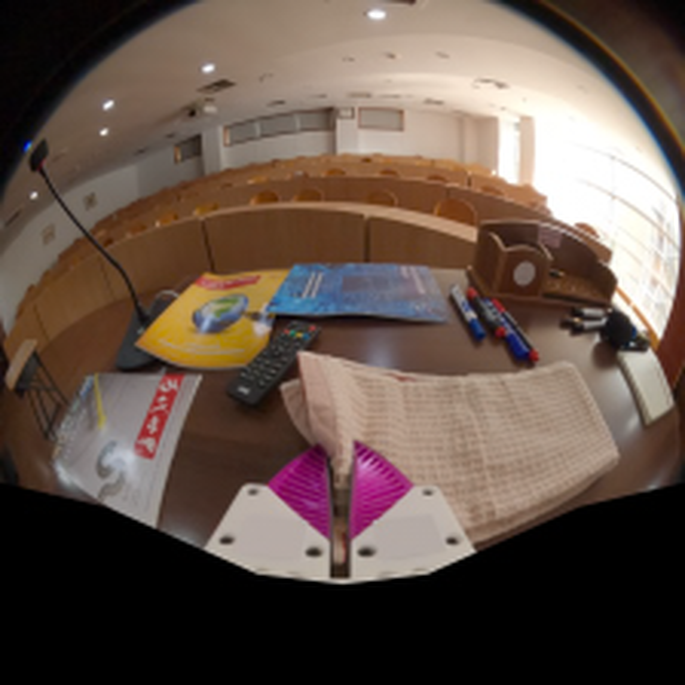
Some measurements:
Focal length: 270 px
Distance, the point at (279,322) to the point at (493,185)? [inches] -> 148 in
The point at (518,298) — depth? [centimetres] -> 42 cm
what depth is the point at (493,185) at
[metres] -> 2.69 m
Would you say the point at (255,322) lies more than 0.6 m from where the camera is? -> no
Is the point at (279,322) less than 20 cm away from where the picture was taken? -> no
